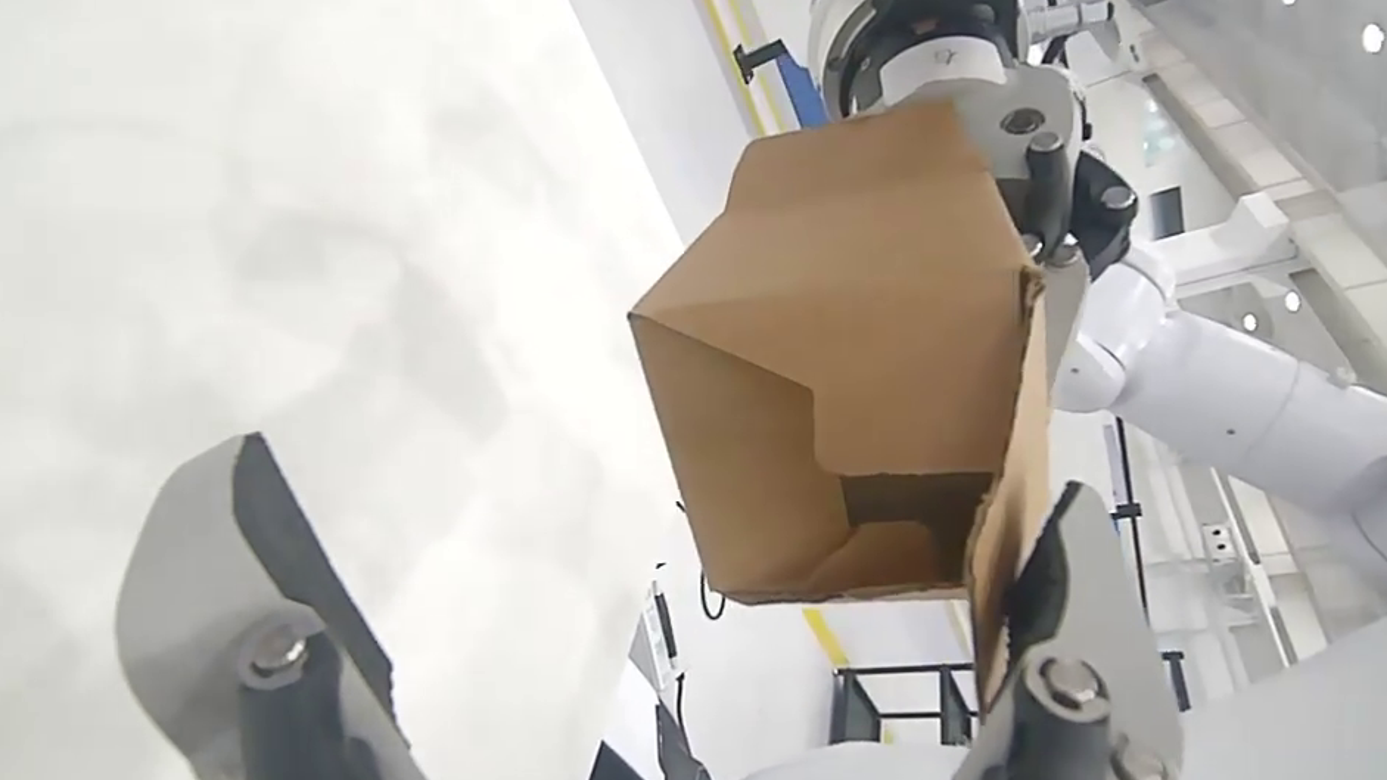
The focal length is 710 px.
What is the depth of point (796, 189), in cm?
18.3
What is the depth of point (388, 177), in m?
0.382
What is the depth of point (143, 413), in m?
0.257
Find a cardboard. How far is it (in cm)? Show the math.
Position in the image: (845, 347)
Endpoints: (670, 458), (1047, 371)
Size in pixels = √((1047 - 670)² + (458 - 371)²) = 387 px
Real size ≈ 7.9 cm
Depth = focal length · real size / size in pixels = 710 · 7.9 / 387 = 14.5 cm
